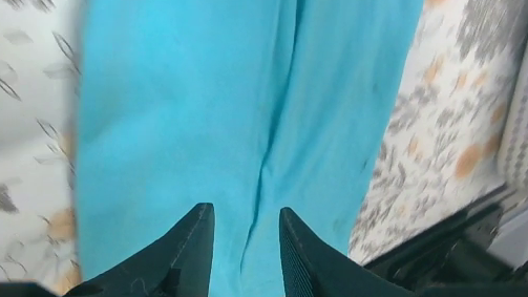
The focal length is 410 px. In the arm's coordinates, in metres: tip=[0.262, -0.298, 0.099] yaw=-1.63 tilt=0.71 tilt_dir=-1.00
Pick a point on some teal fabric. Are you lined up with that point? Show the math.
Teal fabric: pixel (249, 32)
Spot straight below the gripper: (158, 142)
Gap right in the picture ~ 0.050 m
Gap up in the picture ~ 0.049 m
Picture right, in the arm's axes = (cos(yaw), sin(yaw)) = (cos(-1.63), sin(-1.63)) = (-0.059, -0.998)
Picture up, in the arm's axes = (-sin(yaw), cos(yaw)) = (0.998, -0.059)
Move = gap right * picture right + gap up * picture up = 0.050 * (-0.059, -0.998) + 0.049 * (0.998, -0.059) = (0.046, -0.053) m
Goal = tip + move = (0.262, -0.298) + (0.046, -0.053) = (0.308, -0.351) m
Length of the move = sqrt(0.046**2 + (-0.053)**2) = 0.070 m
Lined up (within 0.02 m)? 0.070 >= 0.02, so no
